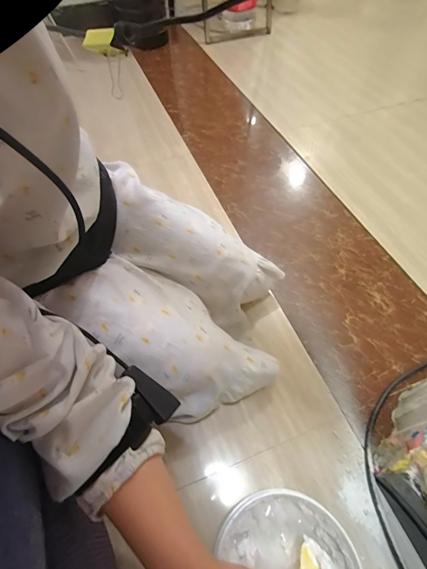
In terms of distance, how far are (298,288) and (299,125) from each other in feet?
2.118

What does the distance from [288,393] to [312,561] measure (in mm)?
238

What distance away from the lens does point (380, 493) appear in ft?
1.538

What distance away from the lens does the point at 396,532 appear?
44.4cm

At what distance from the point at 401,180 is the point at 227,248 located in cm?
63.9

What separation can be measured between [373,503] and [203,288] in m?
0.403

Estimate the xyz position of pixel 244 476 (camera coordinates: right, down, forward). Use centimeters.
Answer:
(4.7, 29.0, 48.2)

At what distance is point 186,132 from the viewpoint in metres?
0.993

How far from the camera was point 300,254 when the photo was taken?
2.368 ft

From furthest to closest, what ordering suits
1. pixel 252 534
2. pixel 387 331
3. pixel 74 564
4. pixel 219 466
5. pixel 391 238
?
pixel 391 238 > pixel 387 331 > pixel 219 466 > pixel 252 534 > pixel 74 564

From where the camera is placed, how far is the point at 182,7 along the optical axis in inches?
54.77

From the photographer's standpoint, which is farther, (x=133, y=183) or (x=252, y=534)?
(x=133, y=183)

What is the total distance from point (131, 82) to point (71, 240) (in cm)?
101.3

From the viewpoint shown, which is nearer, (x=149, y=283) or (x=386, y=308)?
(x=149, y=283)

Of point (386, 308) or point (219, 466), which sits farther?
point (386, 308)

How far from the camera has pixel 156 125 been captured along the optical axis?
103.5 centimetres

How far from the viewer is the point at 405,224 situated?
785 mm

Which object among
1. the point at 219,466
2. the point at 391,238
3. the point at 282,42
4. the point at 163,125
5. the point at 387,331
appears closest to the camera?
the point at 219,466

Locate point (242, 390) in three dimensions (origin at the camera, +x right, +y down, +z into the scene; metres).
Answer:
(0.046, 0.170, 0.513)

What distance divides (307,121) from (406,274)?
625mm

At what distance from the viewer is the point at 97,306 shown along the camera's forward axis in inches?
16.82

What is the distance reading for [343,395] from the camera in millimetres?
551

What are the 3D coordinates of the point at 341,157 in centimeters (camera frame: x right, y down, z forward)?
(37.0, -36.7, 92.8)
